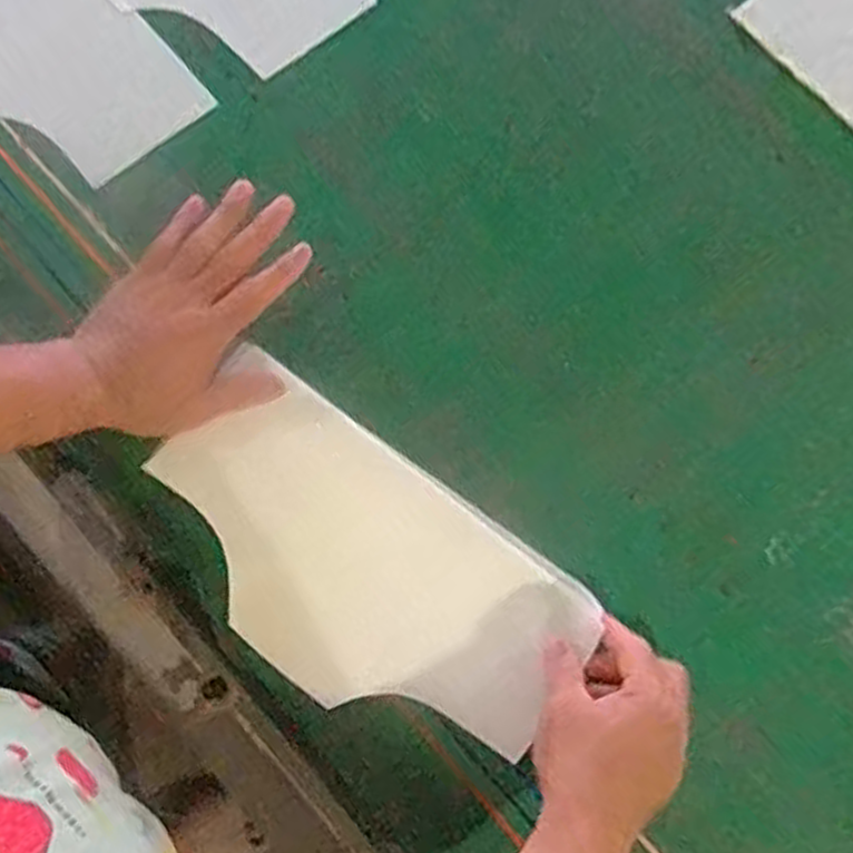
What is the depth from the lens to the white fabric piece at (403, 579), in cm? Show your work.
Edges: (152, 454), (537, 734)
Real size across the line of sight: about 32.9 cm
Size in pixels = sqrt((537 - 152)^2 + (734 - 454)^2) = 476 px
Focal length: about 870 px
Depth = focal length * real size / size in pixels = 870 * 32.9 / 476 = 60.1 cm
